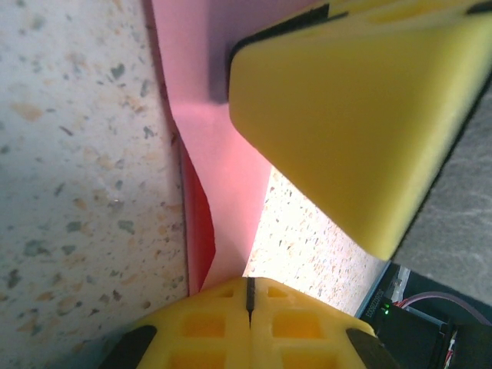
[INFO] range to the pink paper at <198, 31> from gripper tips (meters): 0.074
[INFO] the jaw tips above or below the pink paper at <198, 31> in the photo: below
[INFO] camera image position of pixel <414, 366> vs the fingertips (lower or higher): lower
